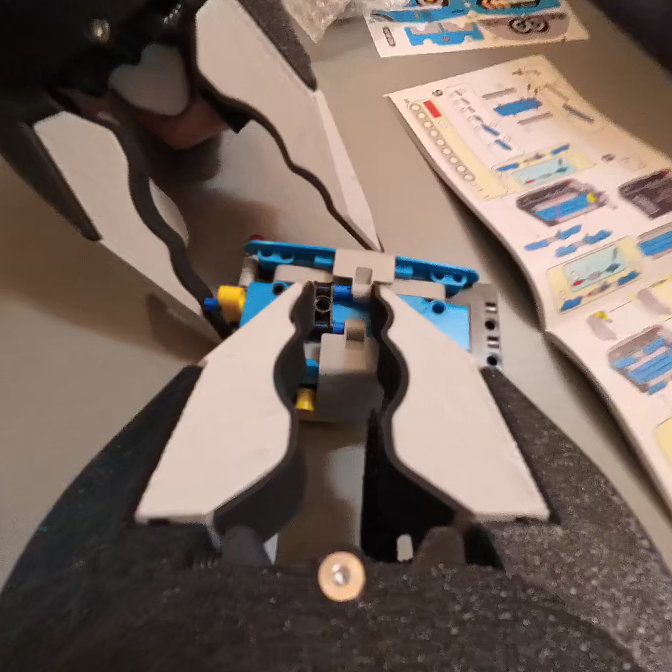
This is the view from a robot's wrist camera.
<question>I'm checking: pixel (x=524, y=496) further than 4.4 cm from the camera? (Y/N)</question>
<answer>Y.</answer>
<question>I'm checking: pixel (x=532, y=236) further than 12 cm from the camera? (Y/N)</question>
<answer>Y.</answer>
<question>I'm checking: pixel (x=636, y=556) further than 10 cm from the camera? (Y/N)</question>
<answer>N.</answer>
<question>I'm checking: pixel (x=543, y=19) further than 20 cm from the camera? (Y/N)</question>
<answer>Y.</answer>
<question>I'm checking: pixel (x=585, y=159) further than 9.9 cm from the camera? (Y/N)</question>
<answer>Y.</answer>
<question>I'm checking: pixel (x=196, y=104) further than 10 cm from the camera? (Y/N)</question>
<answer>Y.</answer>
